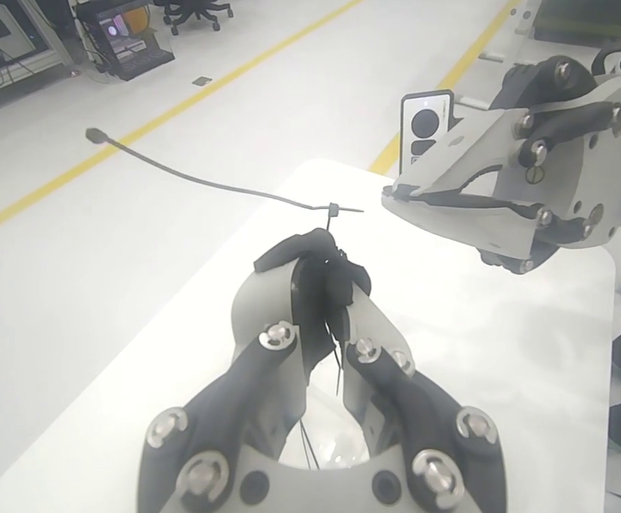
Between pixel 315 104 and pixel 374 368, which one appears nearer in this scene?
pixel 374 368

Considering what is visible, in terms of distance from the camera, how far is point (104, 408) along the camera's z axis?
0.41m

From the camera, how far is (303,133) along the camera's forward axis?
192.6 centimetres

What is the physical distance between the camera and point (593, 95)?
0.462 feet

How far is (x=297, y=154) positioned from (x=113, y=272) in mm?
1105

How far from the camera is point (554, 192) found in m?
0.16

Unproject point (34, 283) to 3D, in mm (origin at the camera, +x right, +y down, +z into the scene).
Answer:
(-1176, 122, 1386)

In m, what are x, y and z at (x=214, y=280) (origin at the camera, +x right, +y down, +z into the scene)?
(-0.158, 0.042, 0.522)

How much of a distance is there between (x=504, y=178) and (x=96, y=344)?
4.636 feet

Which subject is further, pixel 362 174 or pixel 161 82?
pixel 161 82

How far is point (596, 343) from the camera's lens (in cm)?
39.1

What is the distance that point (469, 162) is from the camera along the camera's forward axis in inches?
5.67

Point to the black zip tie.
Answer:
(202, 182)

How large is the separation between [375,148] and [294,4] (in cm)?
263.9

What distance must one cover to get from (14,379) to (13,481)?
104.8 cm

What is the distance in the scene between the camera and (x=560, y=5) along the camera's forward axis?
227.8cm

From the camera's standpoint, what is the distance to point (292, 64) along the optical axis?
250.9cm

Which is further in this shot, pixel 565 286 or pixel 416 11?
pixel 416 11
